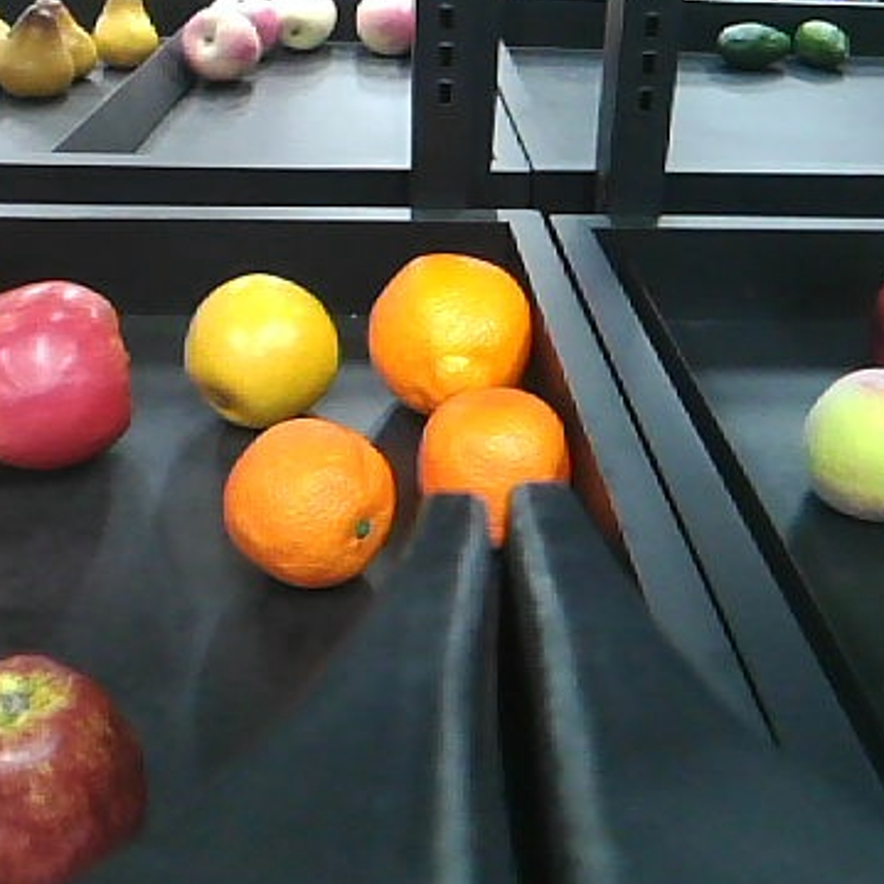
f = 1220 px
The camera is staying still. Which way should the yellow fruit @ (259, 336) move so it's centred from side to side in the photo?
Right.
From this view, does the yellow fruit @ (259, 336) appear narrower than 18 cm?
Yes.
